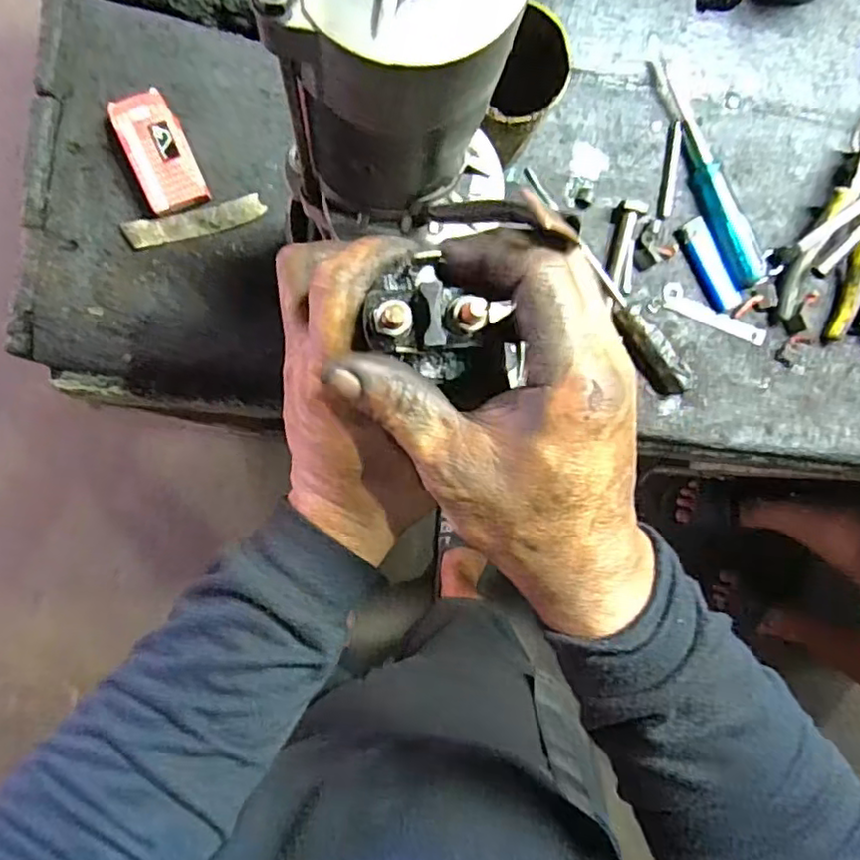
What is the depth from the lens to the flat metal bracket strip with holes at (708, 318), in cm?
53.7
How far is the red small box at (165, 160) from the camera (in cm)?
46.8
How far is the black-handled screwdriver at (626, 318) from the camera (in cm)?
51.0
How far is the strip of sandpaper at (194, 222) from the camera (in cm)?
48.7
